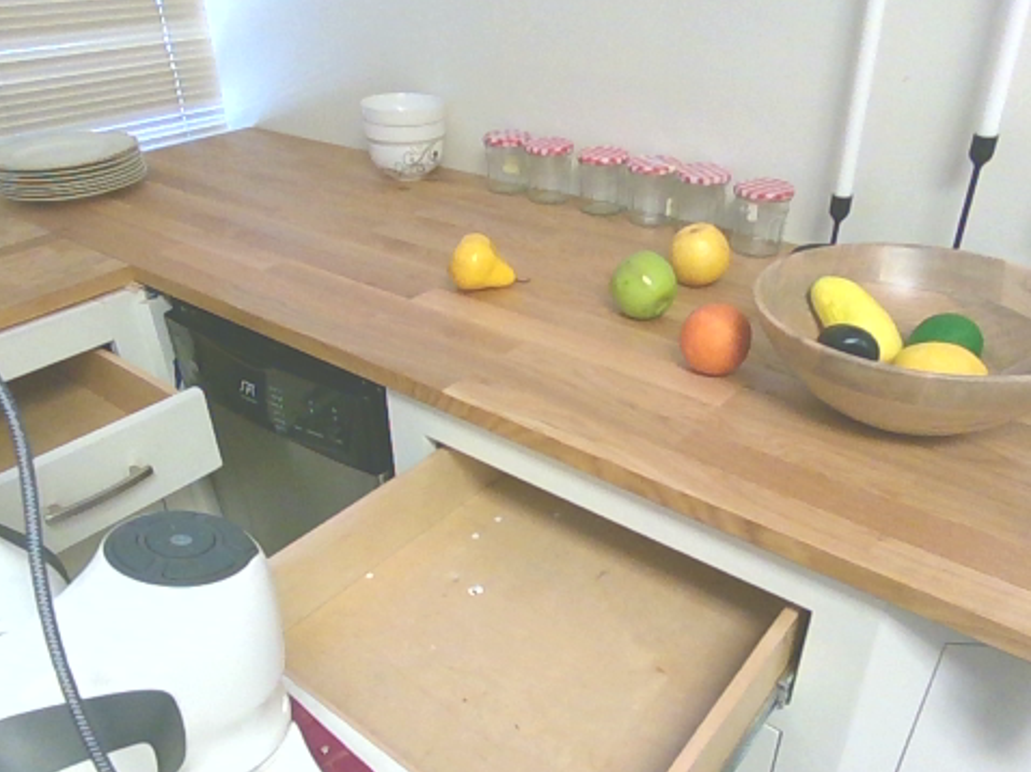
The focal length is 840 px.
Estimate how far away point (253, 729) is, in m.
0.444
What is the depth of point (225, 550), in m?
0.409
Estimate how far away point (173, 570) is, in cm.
38.8
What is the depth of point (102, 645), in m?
0.376
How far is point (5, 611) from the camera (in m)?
0.404
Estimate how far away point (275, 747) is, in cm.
46.2
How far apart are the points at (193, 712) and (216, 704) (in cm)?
1.1
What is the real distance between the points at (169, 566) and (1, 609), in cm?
9.2
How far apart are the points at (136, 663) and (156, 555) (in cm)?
4.9
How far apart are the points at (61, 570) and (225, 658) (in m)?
0.141
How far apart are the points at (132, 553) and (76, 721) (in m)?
0.075
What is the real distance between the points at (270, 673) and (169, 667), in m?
0.060
